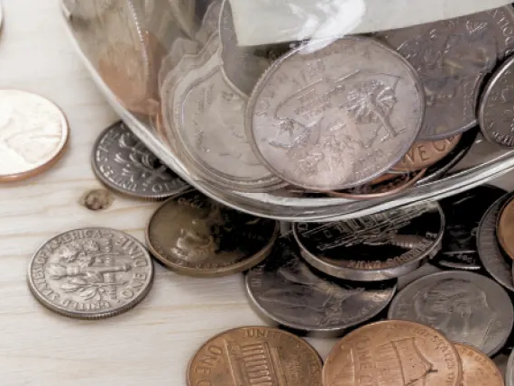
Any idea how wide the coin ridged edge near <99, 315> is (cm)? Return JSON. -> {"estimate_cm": 1.8}
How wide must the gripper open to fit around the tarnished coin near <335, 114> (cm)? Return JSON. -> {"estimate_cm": 2.2}
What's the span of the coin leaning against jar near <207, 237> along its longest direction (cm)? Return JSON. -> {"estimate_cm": 1.9}
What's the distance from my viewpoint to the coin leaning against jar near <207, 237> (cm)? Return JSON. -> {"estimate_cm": 26.1}
